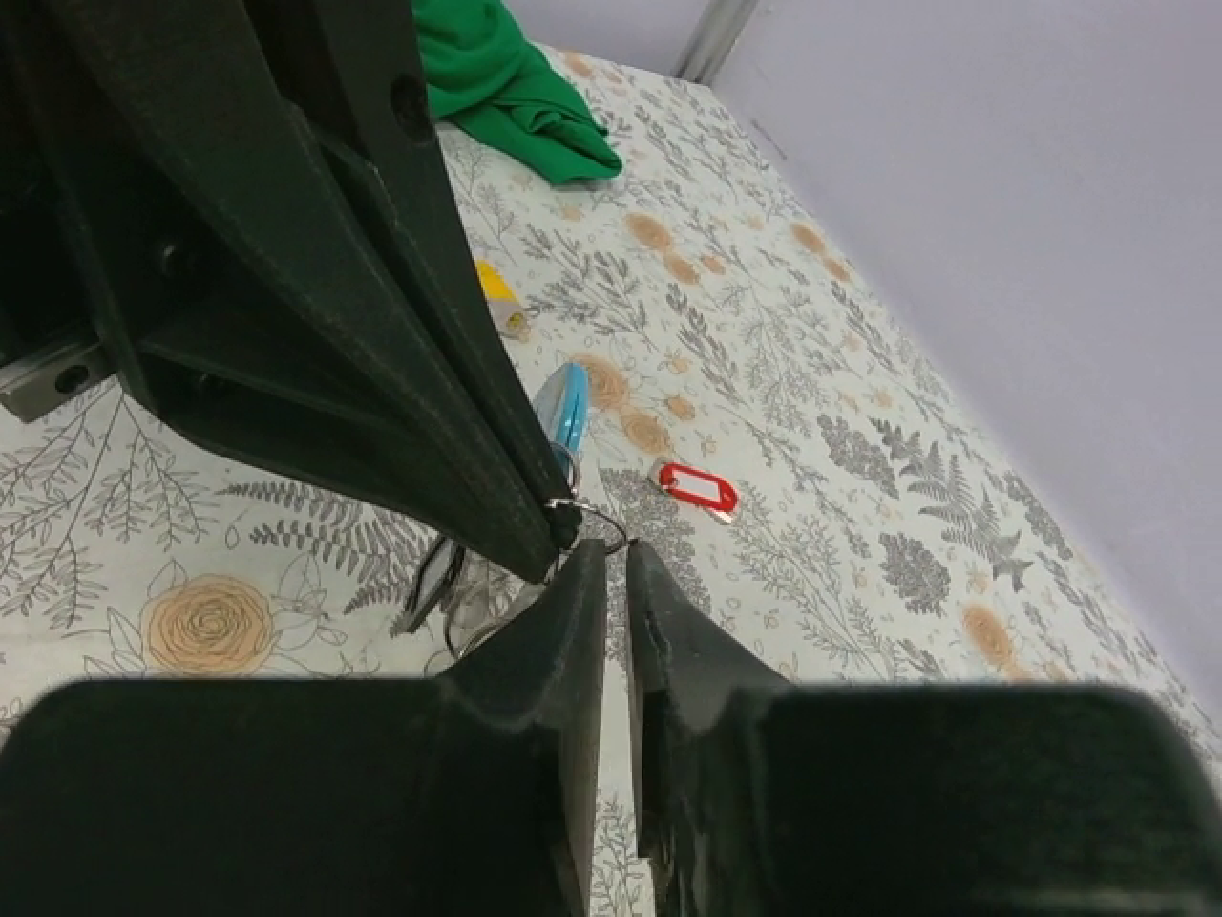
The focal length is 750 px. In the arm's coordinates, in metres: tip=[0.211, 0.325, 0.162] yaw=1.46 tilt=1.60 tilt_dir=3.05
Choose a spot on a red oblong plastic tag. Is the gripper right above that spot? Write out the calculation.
Red oblong plastic tag: pixel (697, 490)
Where the gripper would land: (415, 792)
Offset right in the image ~ 0.120 m
Offset up in the image ~ 0.175 m
Image right, in the arm's axes = (cos(yaw), sin(yaw)) = (cos(1.46), sin(1.46)) = (0.111, 0.994)
Image up, in the arm's axes = (-sin(yaw), cos(yaw)) = (-0.994, 0.111)
Move = offset right * image right + offset up * image up = 0.120 * (0.111, 0.994) + 0.175 * (-0.994, 0.111) = (-0.161, 0.139) m
New position = tip + move = (0.211, 0.325) + (-0.161, 0.139) = (0.050, 0.464) m
Length of the move = sqrt((-0.161)**2 + 0.139**2) = 0.213 m
Lined up (within 0.02 m)? 0.213 >= 0.02, so no
